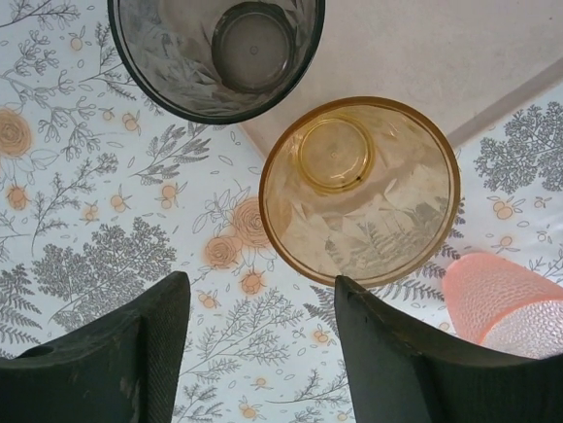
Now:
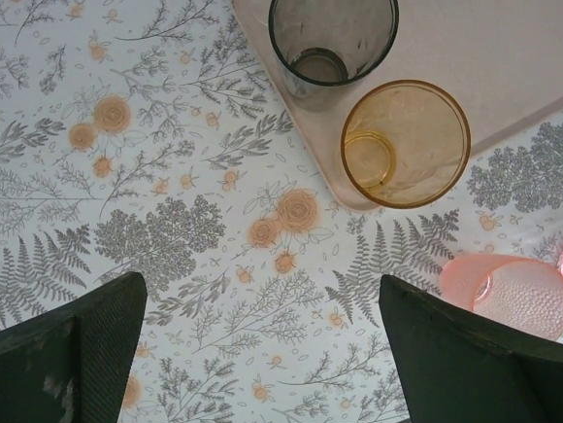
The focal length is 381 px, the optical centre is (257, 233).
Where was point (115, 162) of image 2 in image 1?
[30, 191]
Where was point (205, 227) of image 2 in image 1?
[152, 252]
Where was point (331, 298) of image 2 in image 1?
[312, 315]
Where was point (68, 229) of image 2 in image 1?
[3, 271]
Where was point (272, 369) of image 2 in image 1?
[257, 390]
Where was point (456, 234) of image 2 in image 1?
[462, 229]
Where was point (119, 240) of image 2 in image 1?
[62, 277]
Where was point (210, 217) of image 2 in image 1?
[155, 241]
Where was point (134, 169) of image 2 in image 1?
[54, 196]
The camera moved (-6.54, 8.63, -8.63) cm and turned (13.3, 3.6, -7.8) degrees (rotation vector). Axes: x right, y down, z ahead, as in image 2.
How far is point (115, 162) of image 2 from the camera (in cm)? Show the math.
In image 1: (30, 191)
Lens distortion: small
With the camera's turn undone = (30, 191) rotated by (-13.3, -3.6, 7.8) degrees = (0, 246)
Disparity in x = 0 - 115 = -115 px
Pixels from centre = 0 - 257 = -257 px
Depth = (focal length × move right - pixels from centre × move ahead) / disparity = (381 × (-6.54) - (-257) × (-8.63)) / (-115) = (-2491.74 - 2217.91) / (-115) = -4709.65 / (-115) = 41.0 cm
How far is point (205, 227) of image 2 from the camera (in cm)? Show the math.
In image 1: (152, 252)
Lens distortion: small
With the camera's turn undone = (152, 252) rotated by (-13.3, -3.6, 7.8) degrees = (114, 327)
Disparity in y = 327 - 227 = 100 px
Pixels from centre = 327 - 233 = 94 px
Depth = (focal length × move down - pixels from centre × move ahead) / disparity = (381 × 8.63 - 94 × (-8.63)) / 100 = (3288.03 - (-811.22)) / 100 = 4099.25 / 100 = 41.0 cm
